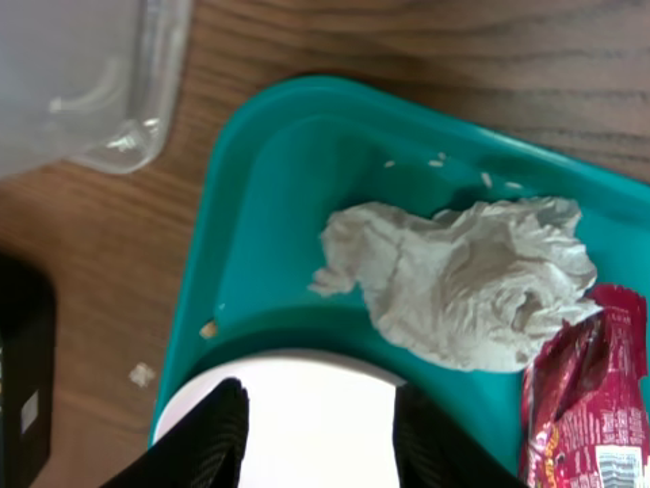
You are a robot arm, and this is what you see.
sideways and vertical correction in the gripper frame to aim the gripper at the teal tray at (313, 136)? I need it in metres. 0.003m to the left, 0.033m up
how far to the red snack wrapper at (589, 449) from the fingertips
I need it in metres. about 0.154m
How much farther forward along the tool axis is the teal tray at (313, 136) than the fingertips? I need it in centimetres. about 11.0cm
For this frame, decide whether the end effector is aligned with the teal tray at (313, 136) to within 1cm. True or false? false
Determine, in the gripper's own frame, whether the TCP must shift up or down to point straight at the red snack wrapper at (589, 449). down
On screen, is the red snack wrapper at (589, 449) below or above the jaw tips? below
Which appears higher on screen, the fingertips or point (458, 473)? the fingertips
